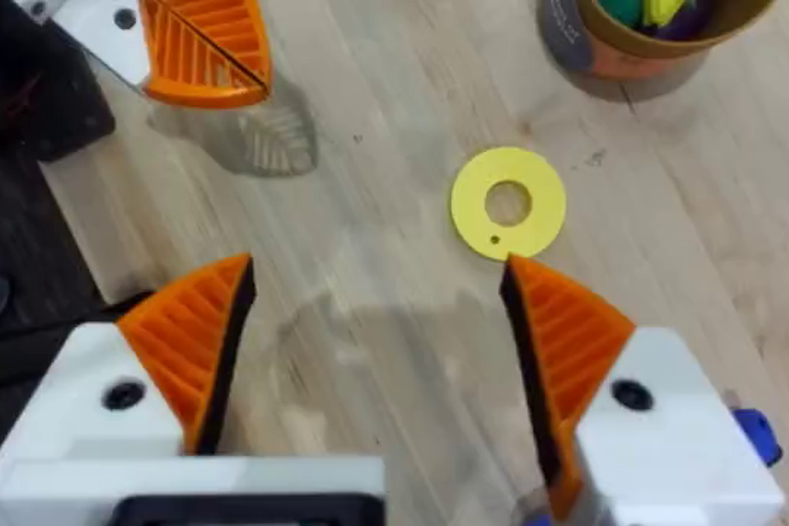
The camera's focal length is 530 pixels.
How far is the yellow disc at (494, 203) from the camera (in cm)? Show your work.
Physical size: about 8.7 cm
Edges: (452, 203), (564, 203)
Size in pixels = 564 - 452 = 112 px
Depth = focal length * physical size / size in pixels = 530 * 8.7 / 112 = 41.2 cm
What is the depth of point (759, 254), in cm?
42.7
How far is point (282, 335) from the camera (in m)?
0.428
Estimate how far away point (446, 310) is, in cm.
42.8
